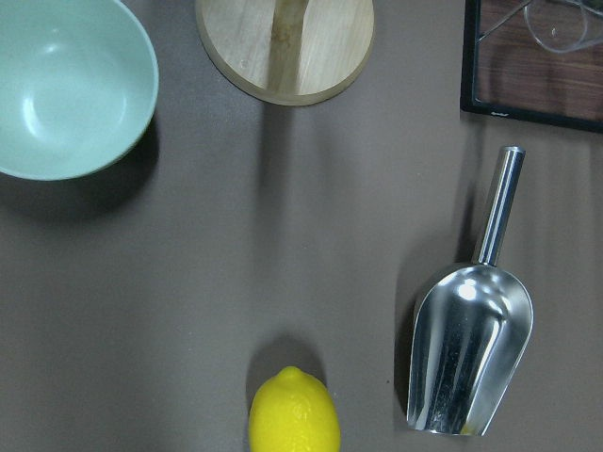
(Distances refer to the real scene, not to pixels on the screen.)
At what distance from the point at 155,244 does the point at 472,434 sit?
0.965 feet

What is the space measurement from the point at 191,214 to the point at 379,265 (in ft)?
0.525

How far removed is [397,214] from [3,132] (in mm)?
302

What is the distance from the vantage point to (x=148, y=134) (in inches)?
13.40

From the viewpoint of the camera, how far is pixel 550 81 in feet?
1.329

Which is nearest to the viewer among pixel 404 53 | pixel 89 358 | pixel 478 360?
pixel 89 358

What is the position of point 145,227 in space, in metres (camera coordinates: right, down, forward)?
(-0.121, 0.002, 0.335)

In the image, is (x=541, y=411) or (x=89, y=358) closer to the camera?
(x=89, y=358)

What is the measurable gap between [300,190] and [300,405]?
0.164 meters

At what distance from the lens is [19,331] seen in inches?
12.32

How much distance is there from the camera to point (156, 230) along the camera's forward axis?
33.6cm

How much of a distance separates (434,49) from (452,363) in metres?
0.274

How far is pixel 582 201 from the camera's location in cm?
41.2

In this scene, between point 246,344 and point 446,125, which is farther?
point 446,125

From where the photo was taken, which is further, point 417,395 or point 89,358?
point 417,395

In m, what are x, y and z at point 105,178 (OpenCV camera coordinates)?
(-0.150, -0.035, 0.332)

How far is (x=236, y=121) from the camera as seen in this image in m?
0.354

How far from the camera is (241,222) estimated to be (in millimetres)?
349

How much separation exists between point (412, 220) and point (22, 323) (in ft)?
1.028

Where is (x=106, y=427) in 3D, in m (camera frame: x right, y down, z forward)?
(-0.144, 0.149, 0.320)

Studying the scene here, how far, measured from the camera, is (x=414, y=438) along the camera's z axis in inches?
14.31

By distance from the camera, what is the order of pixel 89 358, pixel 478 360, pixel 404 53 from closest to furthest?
pixel 89 358 → pixel 478 360 → pixel 404 53

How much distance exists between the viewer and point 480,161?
0.394m
